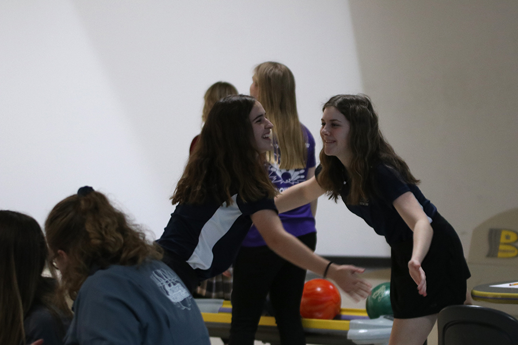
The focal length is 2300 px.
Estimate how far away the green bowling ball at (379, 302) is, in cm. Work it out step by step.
Endpoints: (379, 284), (379, 316)
Actual span ≈ 12.9 cm
Span in the image = 316 − 284 = 32 px
Depth = focal length × actual span / span in the image = 2300 × 12.9 / 32 = 927.2 cm
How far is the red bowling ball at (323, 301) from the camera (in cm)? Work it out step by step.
Endpoints: (301, 299), (341, 299)
Actual span ≈ 15.9 cm
Span in the image = 341 − 301 = 40 px
Depth = focal length × actual span / span in the image = 2300 × 15.9 / 40 = 914.2 cm
